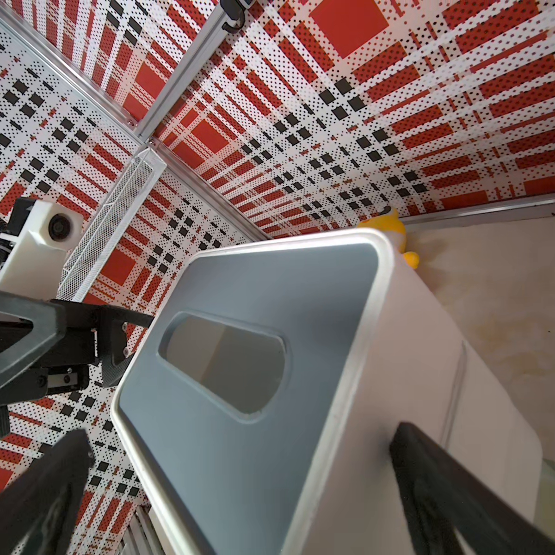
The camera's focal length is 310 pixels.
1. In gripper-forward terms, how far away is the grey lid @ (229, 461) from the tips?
approx. 0.7cm
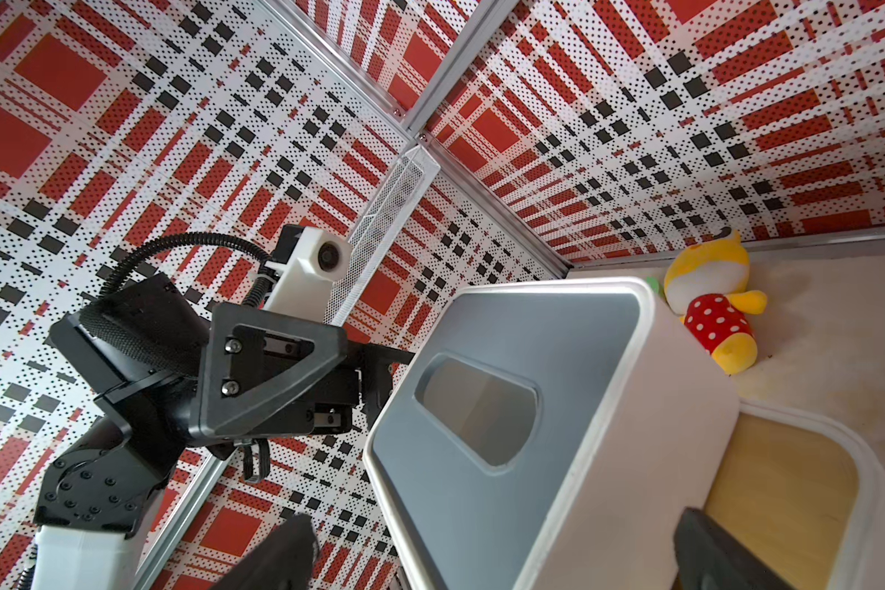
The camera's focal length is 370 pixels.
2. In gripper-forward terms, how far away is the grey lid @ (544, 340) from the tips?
approx. 6.8cm
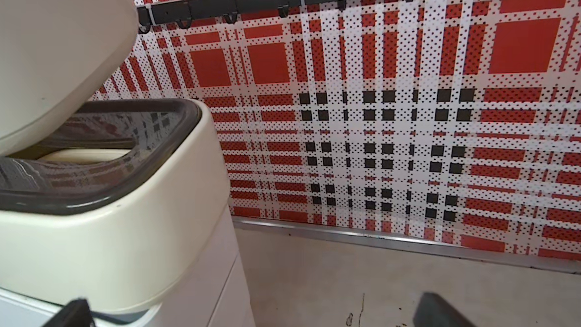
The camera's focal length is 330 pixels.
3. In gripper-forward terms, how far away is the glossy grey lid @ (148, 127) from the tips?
approx. 12.3cm
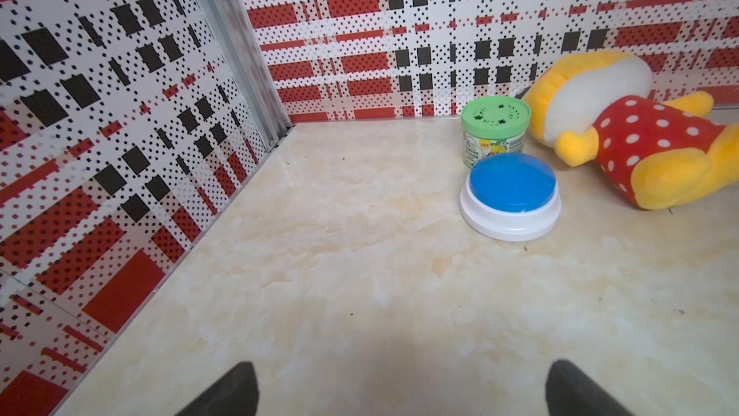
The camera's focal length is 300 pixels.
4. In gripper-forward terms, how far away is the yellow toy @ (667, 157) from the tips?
approx. 14.8cm
